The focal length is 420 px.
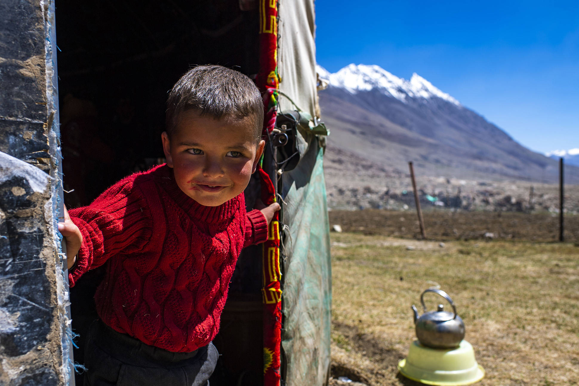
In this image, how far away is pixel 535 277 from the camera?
20.2ft

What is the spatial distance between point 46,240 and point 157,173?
0.50 m

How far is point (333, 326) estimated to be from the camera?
13.4ft

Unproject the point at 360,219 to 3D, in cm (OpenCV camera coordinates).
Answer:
(243, 92, 1447)

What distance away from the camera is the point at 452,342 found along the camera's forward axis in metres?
3.03

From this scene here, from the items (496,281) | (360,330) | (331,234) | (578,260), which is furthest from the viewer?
(331,234)

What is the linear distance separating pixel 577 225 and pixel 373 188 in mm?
15368

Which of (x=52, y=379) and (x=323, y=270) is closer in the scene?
(x=52, y=379)

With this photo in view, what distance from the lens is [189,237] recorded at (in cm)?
124

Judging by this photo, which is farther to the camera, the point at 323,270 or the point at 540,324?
the point at 540,324

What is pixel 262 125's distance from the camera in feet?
4.44

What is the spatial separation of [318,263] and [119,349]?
1.18 metres

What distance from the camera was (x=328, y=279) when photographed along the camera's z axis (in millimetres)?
2457

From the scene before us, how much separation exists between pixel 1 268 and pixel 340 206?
21.0 metres

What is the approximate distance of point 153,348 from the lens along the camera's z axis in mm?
1268

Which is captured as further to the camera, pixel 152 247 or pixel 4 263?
pixel 152 247

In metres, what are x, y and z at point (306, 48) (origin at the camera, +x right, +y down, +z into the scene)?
(0.10, -0.79, 2.31)

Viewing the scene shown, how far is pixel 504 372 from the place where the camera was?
3.16 metres

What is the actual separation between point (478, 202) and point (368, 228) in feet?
53.9

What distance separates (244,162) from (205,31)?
1549mm

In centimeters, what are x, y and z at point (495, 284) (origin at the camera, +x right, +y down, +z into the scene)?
(280, 124, 577)

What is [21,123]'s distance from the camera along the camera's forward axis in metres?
0.76

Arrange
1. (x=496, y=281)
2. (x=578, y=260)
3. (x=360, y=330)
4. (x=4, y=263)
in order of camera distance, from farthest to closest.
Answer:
(x=578, y=260), (x=496, y=281), (x=360, y=330), (x=4, y=263)
